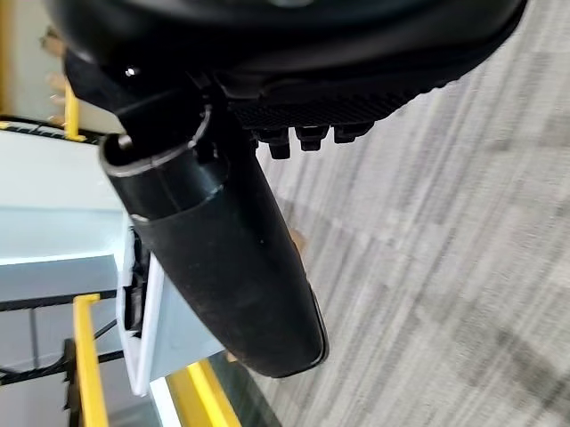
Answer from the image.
1. Could you estimate how far the spot at x=473, y=310 is from the camera (inches)? Just the number.
21.6
2. The spot at x=381, y=288: how much farther than the spot at x=452, y=277 (inches)? Just the number.
5.0
3. How far are the spot at x=528, y=124 and the spot at x=390, y=138 from each other (inches)? Just the number.
10.9
4. How far is the spot at x=381, y=288 located from the spot at x=473, y=310 (inches)? Just the number.
8.1
5. nearer the camera? the spot at x=471, y=407 or the spot at x=167, y=366
spot at x=471, y=407
6. In this image, which is closer: the spot at x=390, y=138 or the spot at x=528, y=124?
spot at x=528, y=124
